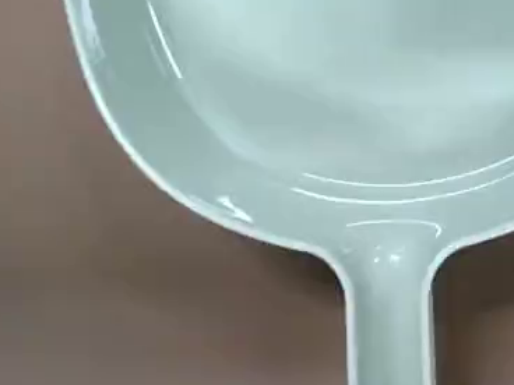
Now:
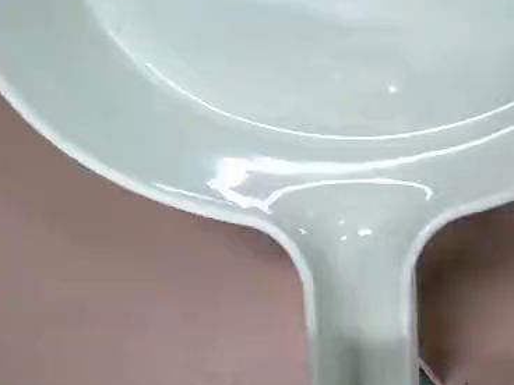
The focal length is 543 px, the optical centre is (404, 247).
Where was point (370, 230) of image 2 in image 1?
moved
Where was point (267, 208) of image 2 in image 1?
moved
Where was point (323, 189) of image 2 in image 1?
moved
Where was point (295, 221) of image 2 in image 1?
moved
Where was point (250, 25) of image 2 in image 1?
out of view
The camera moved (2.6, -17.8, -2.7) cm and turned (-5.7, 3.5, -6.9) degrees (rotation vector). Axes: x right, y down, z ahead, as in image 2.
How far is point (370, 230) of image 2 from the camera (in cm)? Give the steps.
Match in image 1: it moved, so can't triangulate
Estimated depth ≈ 15.5 cm
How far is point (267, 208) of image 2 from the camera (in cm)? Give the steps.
Match in image 1: it moved, so can't triangulate
Estimated depth ≈ 15.9 cm
